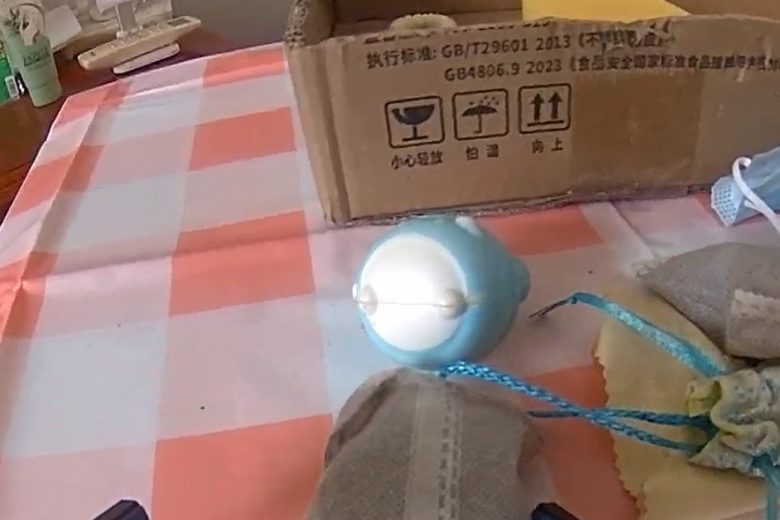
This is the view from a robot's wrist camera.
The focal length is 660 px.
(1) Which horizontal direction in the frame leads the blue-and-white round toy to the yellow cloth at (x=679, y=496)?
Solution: right
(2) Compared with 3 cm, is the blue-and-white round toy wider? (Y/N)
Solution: Y
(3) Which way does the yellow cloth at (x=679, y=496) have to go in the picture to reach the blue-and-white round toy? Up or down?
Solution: up
